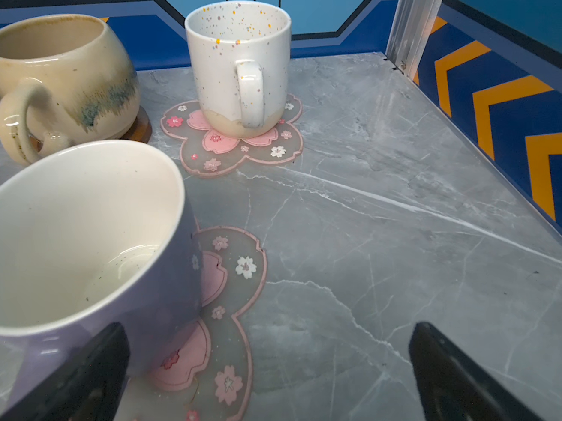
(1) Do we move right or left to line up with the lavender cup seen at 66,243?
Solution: Relative to my fingers, the lavender cup seen at 66,243 is on my left.
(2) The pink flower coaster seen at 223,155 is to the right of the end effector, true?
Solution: No
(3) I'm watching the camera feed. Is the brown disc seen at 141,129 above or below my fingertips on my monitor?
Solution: In the photo, the brown disc seen at 141,129 is above the fingertips.
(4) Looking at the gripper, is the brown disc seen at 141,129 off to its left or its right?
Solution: In this image, the brown disc seen at 141,129 sits on the gripper's left.
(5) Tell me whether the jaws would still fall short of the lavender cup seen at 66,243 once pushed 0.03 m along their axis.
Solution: Yes
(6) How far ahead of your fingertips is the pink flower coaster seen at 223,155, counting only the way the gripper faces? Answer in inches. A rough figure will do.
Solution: The fingertips would draw level with the pink flower coaster seen at 223,155 after a forward move of 7 in.
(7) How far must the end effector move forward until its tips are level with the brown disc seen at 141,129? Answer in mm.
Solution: The along-axis distance from the fingertips to the brown disc seen at 141,129 works out to 208 mm.
